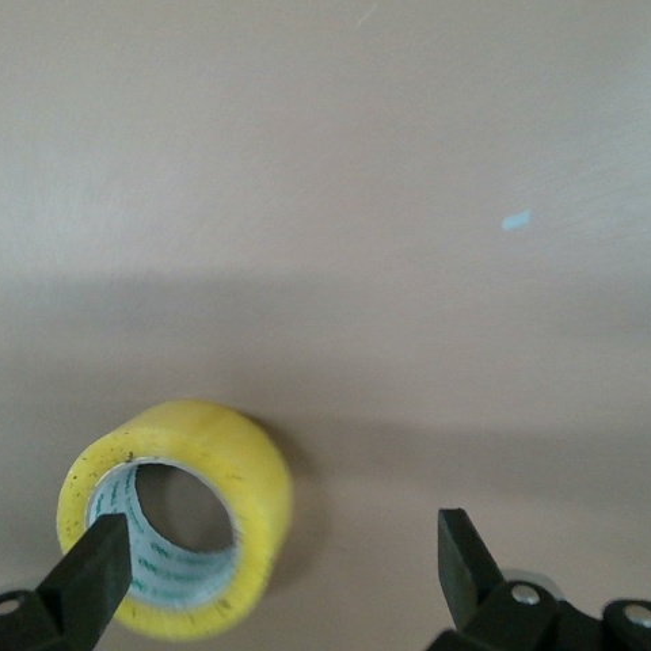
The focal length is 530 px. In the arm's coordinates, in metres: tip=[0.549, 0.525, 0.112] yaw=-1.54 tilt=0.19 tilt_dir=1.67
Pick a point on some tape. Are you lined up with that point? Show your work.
Tape: at (186, 596)
Going straight down, the gripper lands at: (337, 414)
Gap right in the picture ≈ -0.072 m
Gap up in the picture ≈ -0.086 m
Picture right, in the arm's axes = (cos(yaw), sin(yaw)) = (cos(-1.54), sin(-1.54)) = (0.031, -1.000)
Picture up, in the arm's axes = (-sin(yaw), cos(yaw)) = (1.000, 0.031)
Move = gap right × picture right + gap up × picture up = -0.072 × (0.031, -1.000) + (-0.086) × (1.000, 0.031) = (-0.088, 0.069) m
Goal = tip + move = (0.549, 0.525) + (-0.088, 0.069) = (0.461, 0.594) m
Length of the move = √((-0.088)² + 0.069²) = 0.112 m
Lined up (within 0.02 m)? 0.112 ≥ 0.02, so no
